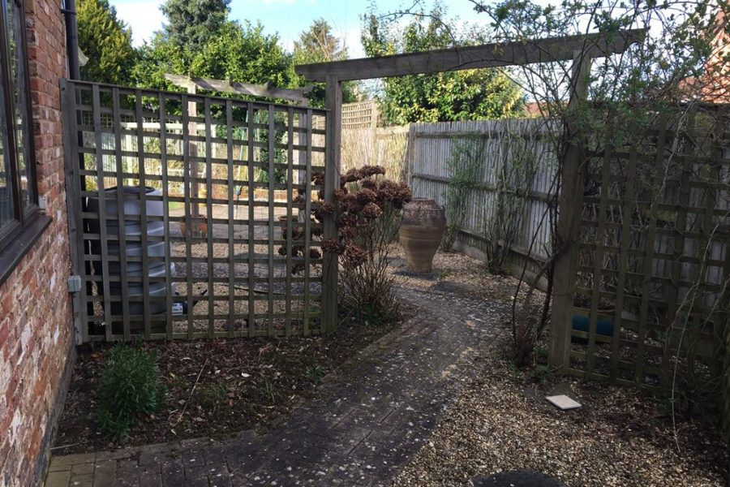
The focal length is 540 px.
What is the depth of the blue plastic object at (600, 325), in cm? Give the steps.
Edges: (571, 320), (613, 327)
True span ≈ 34.1 cm
Span in pixels = sqrt((613 - 571)^2 + (327 - 320)^2) = 43 px
Distance from the camera = focal length * true span / span in pixels = 540 * 34.1 / 43 = 428.2 cm
